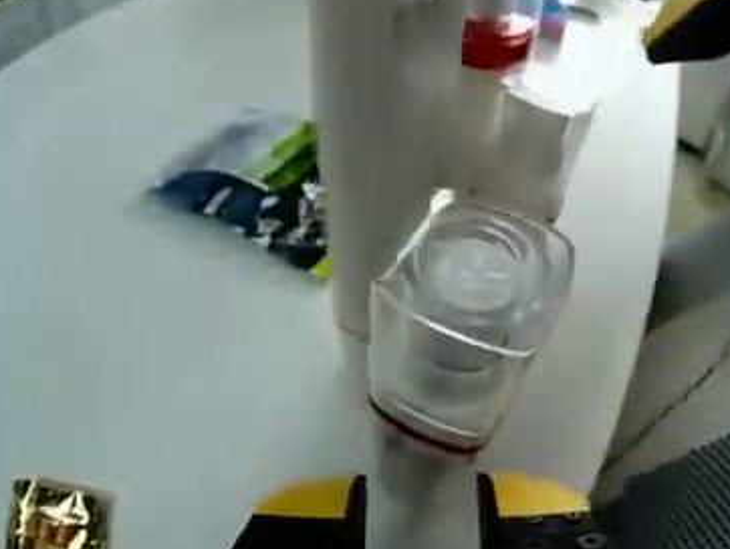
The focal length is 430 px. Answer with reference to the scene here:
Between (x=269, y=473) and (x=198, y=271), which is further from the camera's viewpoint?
(x=198, y=271)

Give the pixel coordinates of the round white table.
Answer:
(23, 301)

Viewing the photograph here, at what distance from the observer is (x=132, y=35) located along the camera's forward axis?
1.742 ft

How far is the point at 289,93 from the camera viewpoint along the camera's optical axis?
0.344m

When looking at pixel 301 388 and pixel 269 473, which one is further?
pixel 301 388

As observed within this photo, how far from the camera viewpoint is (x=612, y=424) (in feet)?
0.519

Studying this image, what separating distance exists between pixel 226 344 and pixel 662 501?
0.217 meters

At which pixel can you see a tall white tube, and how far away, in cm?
(376, 59), 7.3 cm

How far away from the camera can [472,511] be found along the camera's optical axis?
0.140m

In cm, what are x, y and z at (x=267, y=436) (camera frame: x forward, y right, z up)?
(16.1, -4.1, -6.5)

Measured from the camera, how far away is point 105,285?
21.3 cm

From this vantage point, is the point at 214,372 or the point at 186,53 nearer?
the point at 214,372

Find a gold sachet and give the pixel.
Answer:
(59, 547)

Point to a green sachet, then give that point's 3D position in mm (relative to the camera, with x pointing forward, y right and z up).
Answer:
(253, 188), at (256, -70, 53)

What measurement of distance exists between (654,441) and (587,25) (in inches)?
26.80

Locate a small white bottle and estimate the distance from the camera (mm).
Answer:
(547, 132), 102 mm

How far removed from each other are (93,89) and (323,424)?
478 millimetres

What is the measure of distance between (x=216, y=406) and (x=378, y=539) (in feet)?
0.282

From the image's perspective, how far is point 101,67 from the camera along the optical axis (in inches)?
17.56

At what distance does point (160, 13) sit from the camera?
2.006 ft

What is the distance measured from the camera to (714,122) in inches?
57.06

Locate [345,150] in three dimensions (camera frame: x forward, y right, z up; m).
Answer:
(0.093, -0.005, 0.028)

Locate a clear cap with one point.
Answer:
[466,301]
